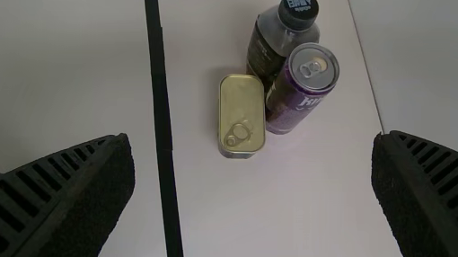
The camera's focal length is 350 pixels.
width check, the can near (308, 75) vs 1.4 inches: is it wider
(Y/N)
Y

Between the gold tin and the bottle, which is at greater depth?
That would be the gold tin.

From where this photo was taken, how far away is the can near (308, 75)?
About 13.8 inches from the camera.

